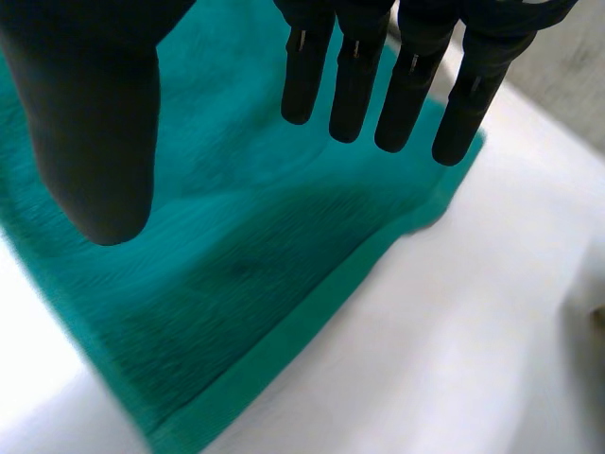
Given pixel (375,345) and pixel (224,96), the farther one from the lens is pixel (224,96).
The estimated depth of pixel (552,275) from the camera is 11.6 inches.
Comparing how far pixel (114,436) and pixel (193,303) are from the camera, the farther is pixel (193,303).
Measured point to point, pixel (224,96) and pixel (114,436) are 8.2 inches apart.
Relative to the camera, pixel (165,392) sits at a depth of 6.1 inches.
